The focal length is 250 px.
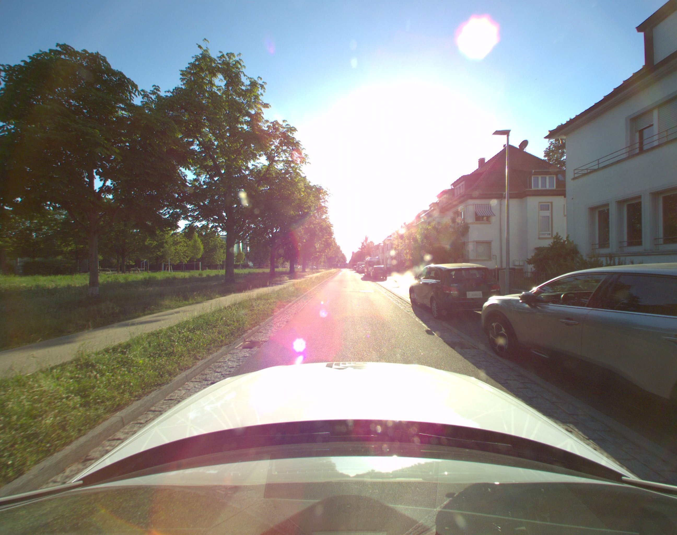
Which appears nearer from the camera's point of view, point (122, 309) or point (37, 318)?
point (37, 318)

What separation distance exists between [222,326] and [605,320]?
637cm

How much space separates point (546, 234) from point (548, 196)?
3004mm

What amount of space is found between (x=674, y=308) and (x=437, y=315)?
5.25 m

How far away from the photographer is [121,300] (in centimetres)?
798

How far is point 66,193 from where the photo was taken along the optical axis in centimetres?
642

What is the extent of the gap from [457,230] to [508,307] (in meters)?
19.8

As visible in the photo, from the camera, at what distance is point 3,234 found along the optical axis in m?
36.7

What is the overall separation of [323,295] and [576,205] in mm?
11493

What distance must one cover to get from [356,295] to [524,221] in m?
17.0

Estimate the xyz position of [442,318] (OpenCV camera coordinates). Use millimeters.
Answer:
(2849, 1503, 7292)

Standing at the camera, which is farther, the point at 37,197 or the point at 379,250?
the point at 379,250

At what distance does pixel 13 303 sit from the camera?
6803 mm

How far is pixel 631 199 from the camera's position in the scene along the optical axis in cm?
820

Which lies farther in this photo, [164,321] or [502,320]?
[164,321]

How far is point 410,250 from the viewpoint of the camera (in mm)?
23635

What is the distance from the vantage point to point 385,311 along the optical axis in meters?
8.67

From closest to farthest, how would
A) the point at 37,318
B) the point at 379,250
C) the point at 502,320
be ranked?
the point at 502,320 → the point at 37,318 → the point at 379,250

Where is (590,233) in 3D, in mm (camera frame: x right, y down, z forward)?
(9283, -1212, 9489)

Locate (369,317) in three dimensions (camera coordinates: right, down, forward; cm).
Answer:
(79, 150, 751)

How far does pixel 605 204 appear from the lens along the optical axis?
891 cm

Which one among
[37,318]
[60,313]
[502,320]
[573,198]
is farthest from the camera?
[573,198]

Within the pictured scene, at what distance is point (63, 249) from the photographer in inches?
1415
